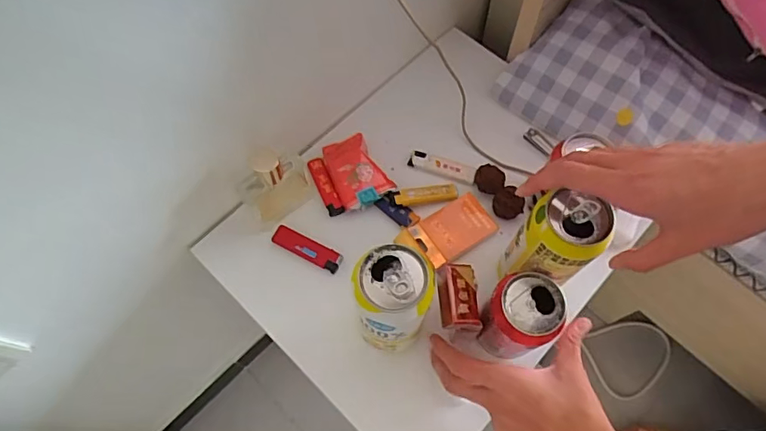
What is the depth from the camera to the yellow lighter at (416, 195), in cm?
57.7
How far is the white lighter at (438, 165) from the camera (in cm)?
60.0
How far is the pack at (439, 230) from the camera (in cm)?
55.9
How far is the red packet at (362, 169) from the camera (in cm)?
58.3
